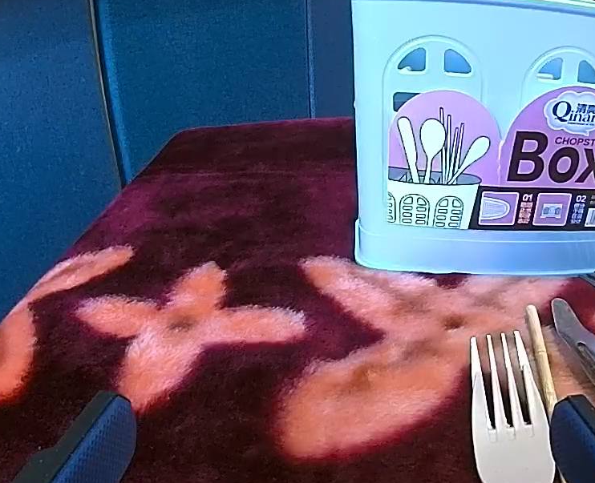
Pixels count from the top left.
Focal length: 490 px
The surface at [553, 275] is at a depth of 228 millimetres.
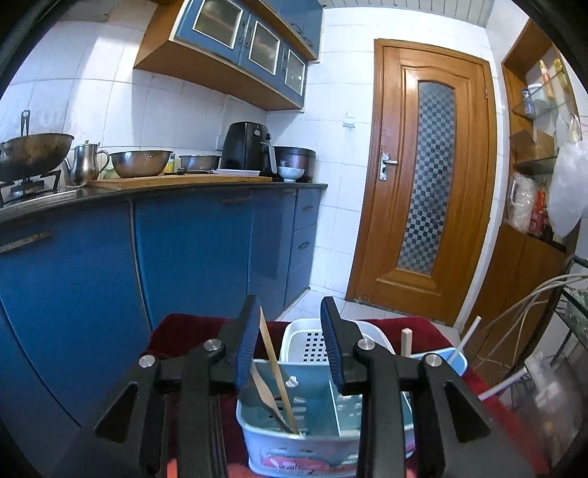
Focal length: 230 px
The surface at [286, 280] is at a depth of 1302 millimetres.
